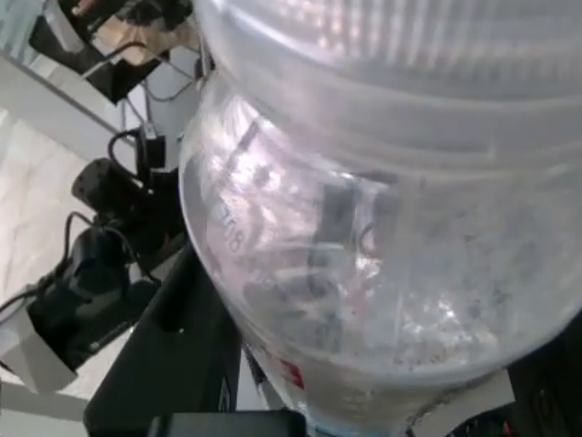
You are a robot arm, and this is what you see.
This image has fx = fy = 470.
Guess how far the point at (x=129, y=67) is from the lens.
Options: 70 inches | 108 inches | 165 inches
70 inches
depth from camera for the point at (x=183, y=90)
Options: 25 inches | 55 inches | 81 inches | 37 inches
81 inches
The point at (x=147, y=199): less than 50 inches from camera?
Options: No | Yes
Yes
